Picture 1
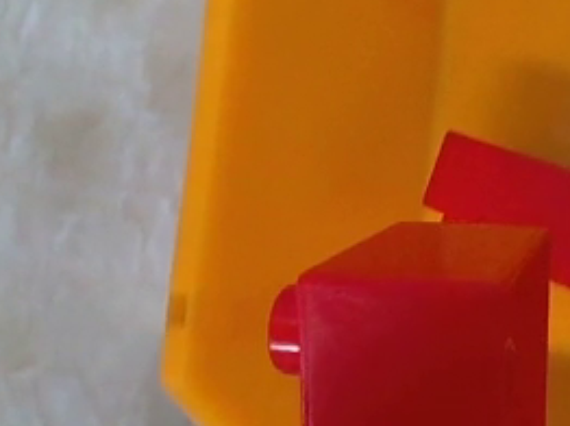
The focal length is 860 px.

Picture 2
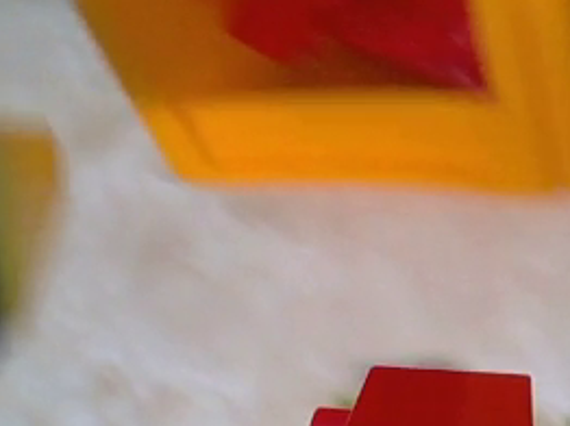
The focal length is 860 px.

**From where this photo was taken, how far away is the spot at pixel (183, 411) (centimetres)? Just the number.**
29.1

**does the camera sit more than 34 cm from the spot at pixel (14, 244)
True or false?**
false

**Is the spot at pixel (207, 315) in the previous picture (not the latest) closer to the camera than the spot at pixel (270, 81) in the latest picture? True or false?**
true

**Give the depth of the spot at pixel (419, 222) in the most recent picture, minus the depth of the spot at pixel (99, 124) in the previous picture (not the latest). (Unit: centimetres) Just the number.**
-11.2

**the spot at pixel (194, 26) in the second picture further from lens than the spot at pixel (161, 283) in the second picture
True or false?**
false

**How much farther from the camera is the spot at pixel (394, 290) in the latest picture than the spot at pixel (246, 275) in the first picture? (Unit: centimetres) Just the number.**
5.6

